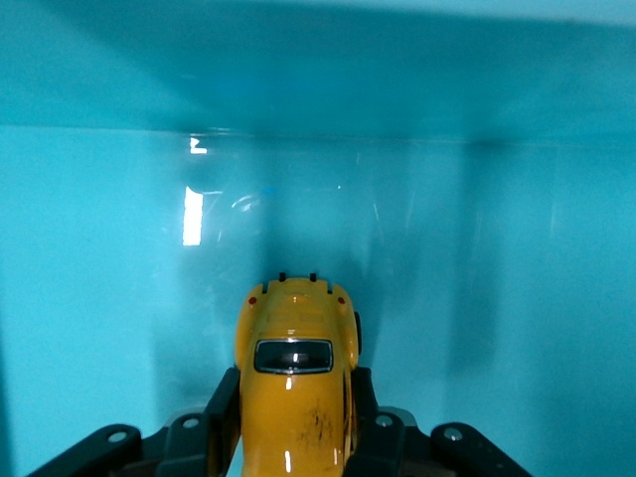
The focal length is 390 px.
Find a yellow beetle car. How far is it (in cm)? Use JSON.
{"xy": [295, 369], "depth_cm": 12.6}
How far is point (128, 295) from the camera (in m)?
0.153
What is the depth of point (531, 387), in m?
0.179
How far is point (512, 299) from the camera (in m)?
0.171
